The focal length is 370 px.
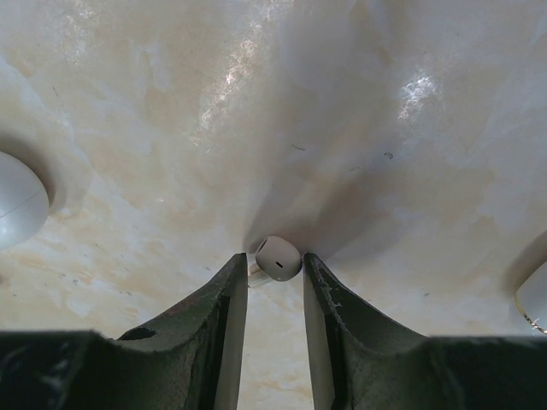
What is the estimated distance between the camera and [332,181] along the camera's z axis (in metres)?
0.127

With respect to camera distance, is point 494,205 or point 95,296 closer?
point 494,205

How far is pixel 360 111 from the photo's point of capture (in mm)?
112

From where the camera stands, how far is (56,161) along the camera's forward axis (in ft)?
0.474

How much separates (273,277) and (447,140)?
8.1 centimetres

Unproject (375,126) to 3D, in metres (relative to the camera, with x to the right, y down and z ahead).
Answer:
(0.032, -0.024, 0.114)

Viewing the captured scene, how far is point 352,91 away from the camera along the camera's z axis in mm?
109

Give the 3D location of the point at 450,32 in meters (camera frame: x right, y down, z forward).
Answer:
(0.047, -0.046, 0.095)

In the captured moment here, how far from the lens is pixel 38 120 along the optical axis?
13.5 cm

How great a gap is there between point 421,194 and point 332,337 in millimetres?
71

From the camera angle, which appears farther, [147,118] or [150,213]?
[150,213]

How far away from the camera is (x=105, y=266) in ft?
0.575

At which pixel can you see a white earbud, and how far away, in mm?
(279, 258), 143 mm

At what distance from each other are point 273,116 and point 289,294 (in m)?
0.082

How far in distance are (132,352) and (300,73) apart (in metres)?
0.091

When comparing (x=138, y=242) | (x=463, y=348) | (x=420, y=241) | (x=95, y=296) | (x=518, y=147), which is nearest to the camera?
(x=463, y=348)

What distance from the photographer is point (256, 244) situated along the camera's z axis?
15.0 cm

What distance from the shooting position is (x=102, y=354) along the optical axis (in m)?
0.035
